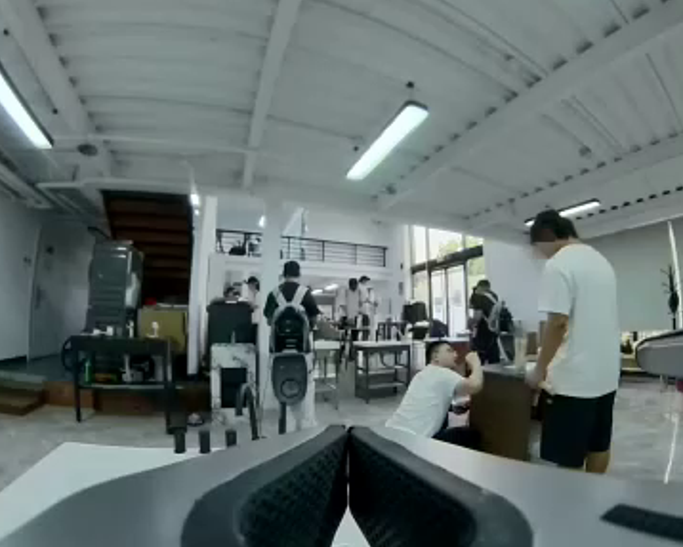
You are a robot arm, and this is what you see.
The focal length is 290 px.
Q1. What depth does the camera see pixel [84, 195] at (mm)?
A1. Around 2831 millimeters.

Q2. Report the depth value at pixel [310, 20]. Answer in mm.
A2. Around 1409 millimeters.

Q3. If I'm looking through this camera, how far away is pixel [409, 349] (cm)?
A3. Around 376.5 centimeters.

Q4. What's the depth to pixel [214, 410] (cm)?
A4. Around 245.9 centimeters.

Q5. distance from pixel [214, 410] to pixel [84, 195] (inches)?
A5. Around 119.7 inches.

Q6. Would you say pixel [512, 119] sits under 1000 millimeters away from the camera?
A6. No.

